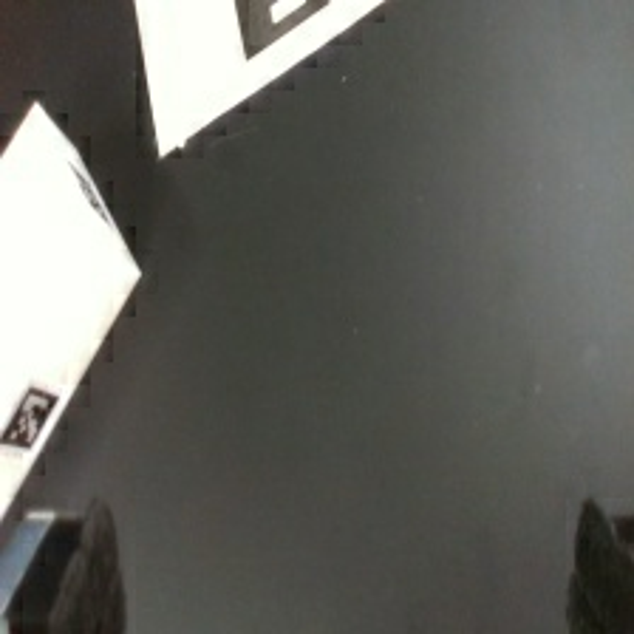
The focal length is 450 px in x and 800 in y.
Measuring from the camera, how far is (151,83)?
0.801ft

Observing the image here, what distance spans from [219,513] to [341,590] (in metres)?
0.06

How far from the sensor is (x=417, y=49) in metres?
0.23

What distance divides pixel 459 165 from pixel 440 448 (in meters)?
0.08

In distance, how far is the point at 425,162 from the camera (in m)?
0.22

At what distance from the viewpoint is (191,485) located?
21.2 cm

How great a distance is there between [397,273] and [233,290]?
0.265ft

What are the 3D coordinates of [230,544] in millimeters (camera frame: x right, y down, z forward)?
(-42, 60, 206)

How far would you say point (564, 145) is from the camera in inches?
8.30

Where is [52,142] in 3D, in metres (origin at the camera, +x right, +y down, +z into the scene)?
(-0.127, -0.045, 0.211)

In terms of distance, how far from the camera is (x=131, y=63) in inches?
9.73

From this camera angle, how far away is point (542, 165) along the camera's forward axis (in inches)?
8.30

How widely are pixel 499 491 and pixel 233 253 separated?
0.14 m

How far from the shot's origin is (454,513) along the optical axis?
195 millimetres

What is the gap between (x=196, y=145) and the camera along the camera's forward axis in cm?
23.5

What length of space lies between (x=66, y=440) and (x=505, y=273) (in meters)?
0.22

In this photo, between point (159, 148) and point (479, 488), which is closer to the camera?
point (479, 488)

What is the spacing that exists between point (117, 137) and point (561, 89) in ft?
0.74

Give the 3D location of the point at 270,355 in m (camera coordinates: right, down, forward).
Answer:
(-0.025, 0.012, 0.215)

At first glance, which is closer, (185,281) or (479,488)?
(479,488)
